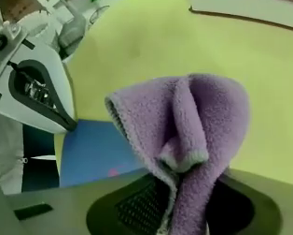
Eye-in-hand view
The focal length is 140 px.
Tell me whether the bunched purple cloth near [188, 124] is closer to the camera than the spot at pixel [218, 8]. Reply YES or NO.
YES.
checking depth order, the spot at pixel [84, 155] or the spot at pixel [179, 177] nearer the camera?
spot at pixel [179, 177]
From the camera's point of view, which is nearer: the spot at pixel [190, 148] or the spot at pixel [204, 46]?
spot at pixel [190, 148]
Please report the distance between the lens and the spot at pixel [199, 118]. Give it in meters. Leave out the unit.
0.089
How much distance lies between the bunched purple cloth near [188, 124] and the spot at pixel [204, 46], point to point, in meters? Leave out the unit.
0.127
